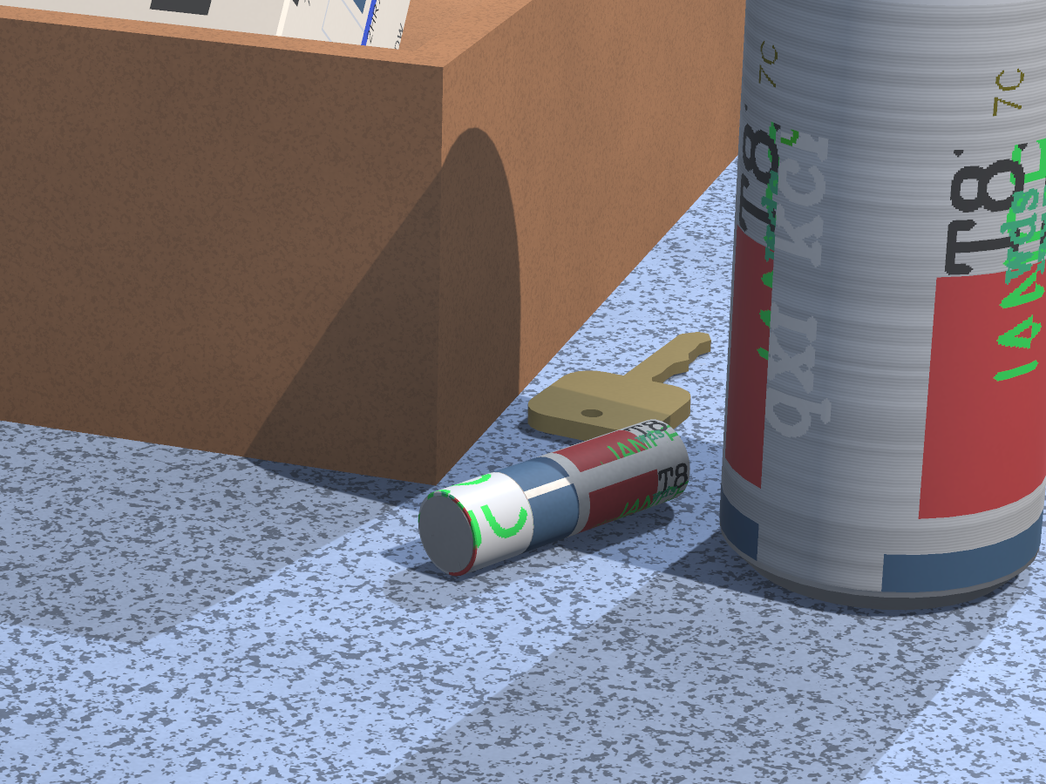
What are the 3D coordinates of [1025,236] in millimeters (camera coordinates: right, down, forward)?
(77, -24, 502)

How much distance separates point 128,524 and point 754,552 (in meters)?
0.105

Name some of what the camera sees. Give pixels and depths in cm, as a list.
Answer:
- battery (553,496): 53.5 cm

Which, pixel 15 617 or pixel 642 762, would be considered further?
pixel 15 617

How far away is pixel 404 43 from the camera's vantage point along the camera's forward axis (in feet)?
2.712

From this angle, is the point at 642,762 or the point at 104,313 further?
the point at 104,313

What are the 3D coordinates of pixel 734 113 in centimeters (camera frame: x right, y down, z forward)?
(4.8, -6.4, 74.5)

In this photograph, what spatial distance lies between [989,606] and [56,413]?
0.172 meters

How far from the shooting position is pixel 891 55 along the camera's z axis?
487 mm

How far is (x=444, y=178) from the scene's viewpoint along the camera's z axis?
54.8 cm

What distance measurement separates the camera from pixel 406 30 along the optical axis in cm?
83.9

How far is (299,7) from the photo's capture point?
0.615 m

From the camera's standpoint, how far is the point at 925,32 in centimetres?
48.5

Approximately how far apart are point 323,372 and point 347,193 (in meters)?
0.033

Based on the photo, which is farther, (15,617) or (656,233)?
(656,233)

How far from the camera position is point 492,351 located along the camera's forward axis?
0.588 metres

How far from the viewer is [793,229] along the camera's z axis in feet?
1.654
